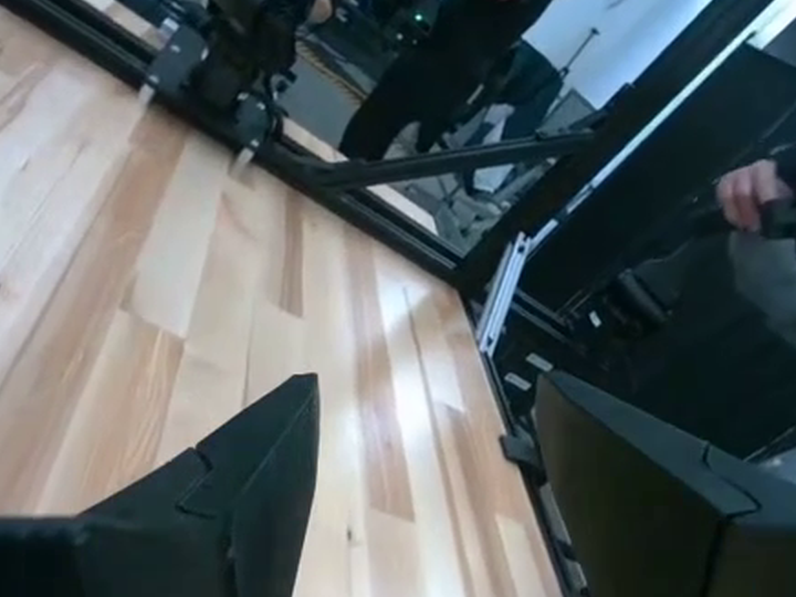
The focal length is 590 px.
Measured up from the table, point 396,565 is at 0.0 centimetres.
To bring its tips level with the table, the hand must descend 20.2 centimetres.
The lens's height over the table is 25.5 centimetres.
